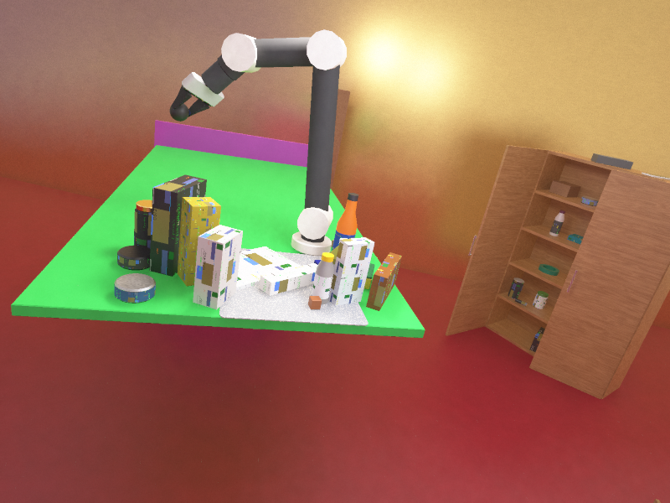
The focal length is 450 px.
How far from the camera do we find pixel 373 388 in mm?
2134

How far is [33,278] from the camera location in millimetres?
2459

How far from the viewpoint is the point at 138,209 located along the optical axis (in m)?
1.165

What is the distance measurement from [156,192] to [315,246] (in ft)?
1.700

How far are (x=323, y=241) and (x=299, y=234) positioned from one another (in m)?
0.087

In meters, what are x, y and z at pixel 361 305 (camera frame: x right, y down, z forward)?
(0.069, 0.142, 1.179)

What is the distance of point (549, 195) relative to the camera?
2539 millimetres

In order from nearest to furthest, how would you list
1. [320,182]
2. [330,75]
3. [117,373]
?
[330,75] < [320,182] < [117,373]

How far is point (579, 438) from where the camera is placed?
2083 mm

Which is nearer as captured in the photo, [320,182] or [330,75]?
[330,75]

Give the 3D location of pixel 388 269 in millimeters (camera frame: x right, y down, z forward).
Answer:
(140, 48, 1187)

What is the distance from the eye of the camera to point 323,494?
1.552m

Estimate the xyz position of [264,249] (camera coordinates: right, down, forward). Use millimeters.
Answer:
(-216, -6, 1371)

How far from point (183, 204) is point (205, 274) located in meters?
0.191

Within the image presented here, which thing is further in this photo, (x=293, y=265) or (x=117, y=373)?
(x=117, y=373)

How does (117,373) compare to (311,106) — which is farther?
(117,373)

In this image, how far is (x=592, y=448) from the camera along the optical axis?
6.660ft

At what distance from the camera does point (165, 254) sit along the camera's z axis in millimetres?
1113

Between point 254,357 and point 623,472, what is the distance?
1705mm

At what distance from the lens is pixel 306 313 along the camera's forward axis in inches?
42.74

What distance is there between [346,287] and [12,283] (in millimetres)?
2133

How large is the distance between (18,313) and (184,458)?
2.970ft

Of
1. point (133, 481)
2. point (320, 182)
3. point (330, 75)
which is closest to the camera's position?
point (330, 75)
